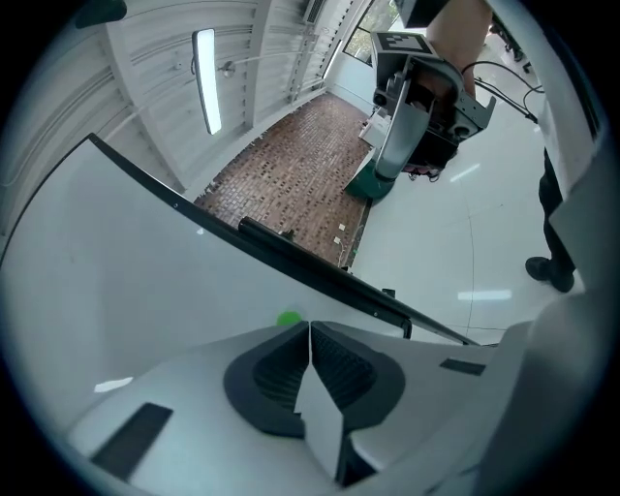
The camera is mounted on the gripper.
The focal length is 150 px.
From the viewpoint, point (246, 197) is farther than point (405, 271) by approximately 0.7 m.
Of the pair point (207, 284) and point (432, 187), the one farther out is point (432, 187).
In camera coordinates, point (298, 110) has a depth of 2.8 m.
